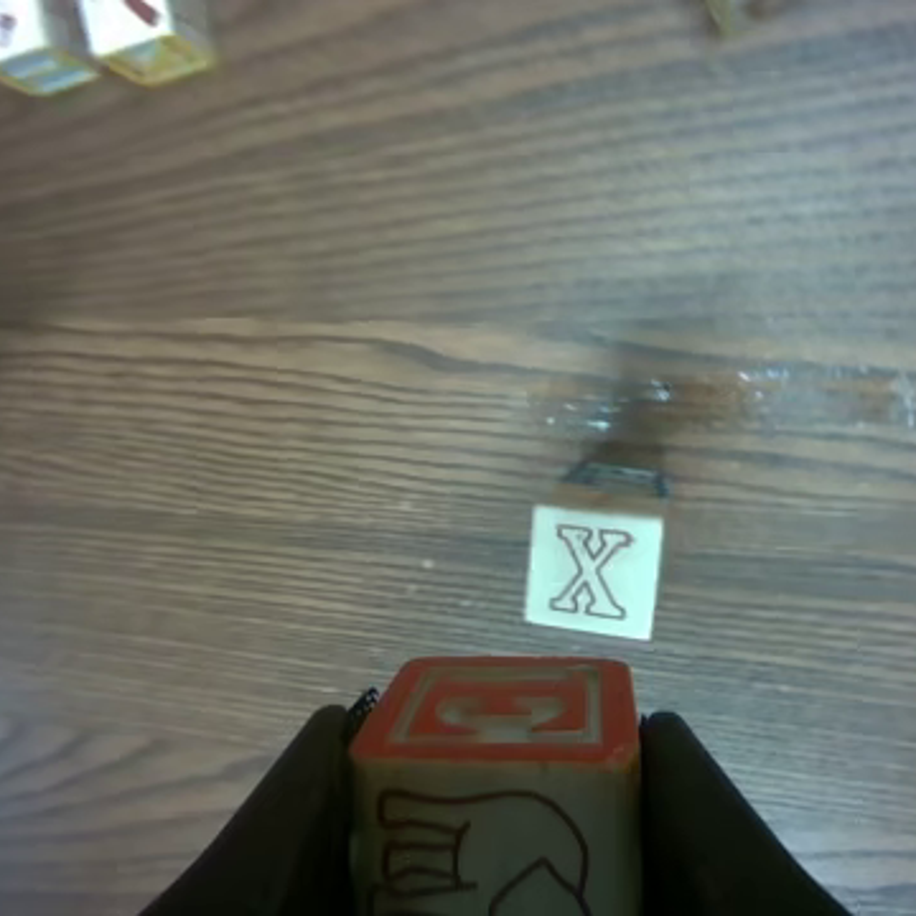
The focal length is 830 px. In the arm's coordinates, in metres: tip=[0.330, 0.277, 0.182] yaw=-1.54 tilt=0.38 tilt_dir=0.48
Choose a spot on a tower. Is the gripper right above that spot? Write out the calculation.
Tower: at (594, 571)
Spot straight below the gripper: (522, 757)
Offset right in the image ≈ -0.001 m
Offset up in the image ≈ -0.001 m
Image right, in the arm's axes = (cos(yaw), sin(yaw)) = (cos(-1.54), sin(-1.54)) = (0.031, -1.000)
Image up, in the arm's axes = (-sin(yaw), cos(yaw)) = (1.000, 0.031)
Move = offset right · image right + offset up · image up = -0.001 · (0.031, -1.000) + (-0.001) · (1.000, 0.031) = (-0.001, 0.001) m
Target = tip + move = (0.330, 0.277) + (-0.001, 0.001) = (0.329, 0.278) m
Distance to move = √((-0.001)² + 0.001²) = 0.001 m
Lined up (within 0.02 m)? 0.001 < 0.02, so yes
